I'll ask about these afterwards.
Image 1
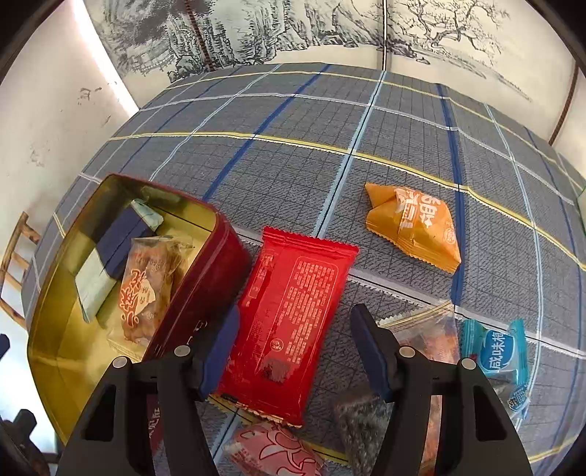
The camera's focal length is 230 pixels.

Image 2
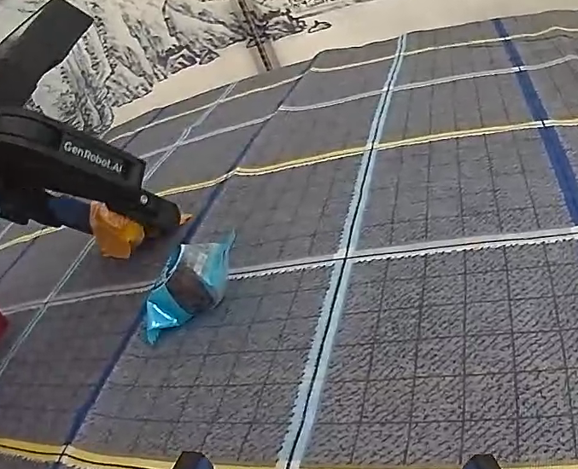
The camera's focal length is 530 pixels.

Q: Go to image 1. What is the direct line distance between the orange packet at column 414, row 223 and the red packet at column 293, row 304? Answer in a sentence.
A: Measured point to point, the orange packet at column 414, row 223 and the red packet at column 293, row 304 are 8.2 centimeters apart.
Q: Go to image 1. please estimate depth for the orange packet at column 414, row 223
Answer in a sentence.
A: The camera sees the orange packet at column 414, row 223 at a depth of 11.4 centimeters.
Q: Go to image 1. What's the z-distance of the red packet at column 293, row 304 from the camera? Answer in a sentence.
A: Judging by eye, the red packet at column 293, row 304 is 12.0 centimeters from the camera.
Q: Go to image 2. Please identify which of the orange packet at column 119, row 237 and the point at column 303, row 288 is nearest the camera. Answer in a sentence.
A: The nearer to the camera, of the orange packet at column 119, row 237 and the point at column 303, row 288, is the point at column 303, row 288.
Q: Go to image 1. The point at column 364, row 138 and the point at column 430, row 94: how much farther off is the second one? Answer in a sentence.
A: Relative to the point at column 364, row 138, the point at column 430, row 94 is further back by 4.8 centimeters.
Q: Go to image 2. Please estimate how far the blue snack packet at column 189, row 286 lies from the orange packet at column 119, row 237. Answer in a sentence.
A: The 3D distance between the blue snack packet at column 189, row 286 and the orange packet at column 119, row 237 comes to 10.4 centimeters.
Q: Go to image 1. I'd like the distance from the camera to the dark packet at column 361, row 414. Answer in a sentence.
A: Judging by eye, the dark packet at column 361, row 414 is 9.7 centimeters from the camera.
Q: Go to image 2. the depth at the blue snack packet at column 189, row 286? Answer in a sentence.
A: The camera sees the blue snack packet at column 189, row 286 at a depth of 21.9 centimeters.
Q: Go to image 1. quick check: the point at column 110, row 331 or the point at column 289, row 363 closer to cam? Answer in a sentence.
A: Comparing the point at column 110, row 331 and the point at column 289, row 363, the smaller distance from the camera belongs to the point at column 289, row 363.
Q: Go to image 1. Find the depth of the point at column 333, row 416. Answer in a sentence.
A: Measured from the camera, the point at column 333, row 416 is 9.9 centimeters away.
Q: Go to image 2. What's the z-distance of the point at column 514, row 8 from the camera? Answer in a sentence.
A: The point at column 514, row 8 has a depth from the camera of 59.4 centimeters.
